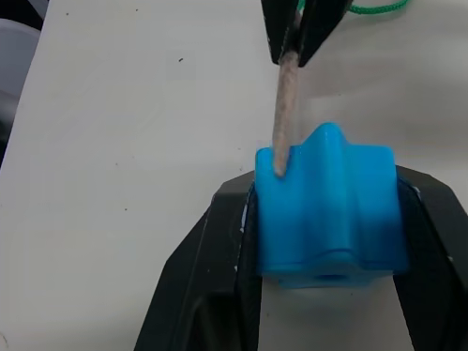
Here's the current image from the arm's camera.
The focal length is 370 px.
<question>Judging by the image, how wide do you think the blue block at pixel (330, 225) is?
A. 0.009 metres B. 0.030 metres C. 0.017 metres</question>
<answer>B. 0.030 metres</answer>
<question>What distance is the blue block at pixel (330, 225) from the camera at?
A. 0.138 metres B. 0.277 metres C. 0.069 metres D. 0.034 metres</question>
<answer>C. 0.069 metres</answer>
